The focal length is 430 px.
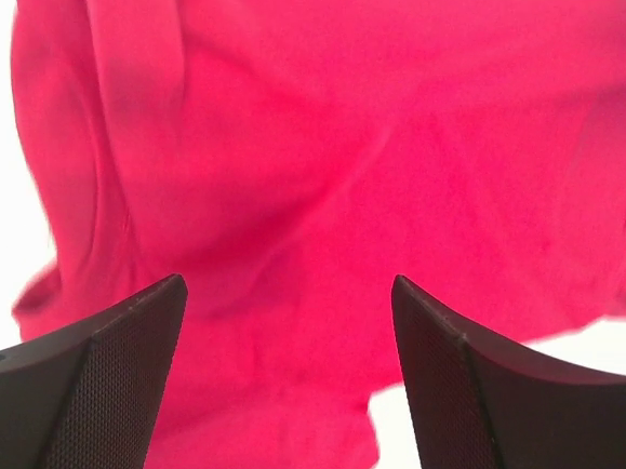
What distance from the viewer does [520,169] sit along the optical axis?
0.357m

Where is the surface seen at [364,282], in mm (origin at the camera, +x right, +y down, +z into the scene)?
(38, 35, 315)

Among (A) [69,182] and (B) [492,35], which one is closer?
(A) [69,182]

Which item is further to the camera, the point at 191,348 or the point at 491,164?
the point at 491,164

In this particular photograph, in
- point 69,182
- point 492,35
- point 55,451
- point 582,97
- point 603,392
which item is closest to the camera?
point 603,392

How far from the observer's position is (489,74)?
1.027ft

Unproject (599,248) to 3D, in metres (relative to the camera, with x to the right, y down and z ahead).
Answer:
(0.294, 0.014, 0.438)

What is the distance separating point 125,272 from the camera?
237 mm

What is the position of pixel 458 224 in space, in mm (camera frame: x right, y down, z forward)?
(117, -8, 343)

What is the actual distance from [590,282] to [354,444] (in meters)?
0.300

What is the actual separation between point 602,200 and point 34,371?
1.604ft

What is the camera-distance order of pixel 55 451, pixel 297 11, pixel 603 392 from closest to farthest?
1. pixel 603 392
2. pixel 55 451
3. pixel 297 11

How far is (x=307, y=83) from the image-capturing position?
25.8 centimetres

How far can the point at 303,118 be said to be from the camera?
10.38 inches

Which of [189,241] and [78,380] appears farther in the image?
[189,241]

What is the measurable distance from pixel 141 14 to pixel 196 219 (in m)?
0.110

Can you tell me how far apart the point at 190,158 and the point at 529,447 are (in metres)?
0.216

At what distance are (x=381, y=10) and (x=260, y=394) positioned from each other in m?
0.270

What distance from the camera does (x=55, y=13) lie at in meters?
0.197

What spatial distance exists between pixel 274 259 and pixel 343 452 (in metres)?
0.180

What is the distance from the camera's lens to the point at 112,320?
98 mm

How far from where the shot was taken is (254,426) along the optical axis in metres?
0.303

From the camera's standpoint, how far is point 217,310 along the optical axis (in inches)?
10.64
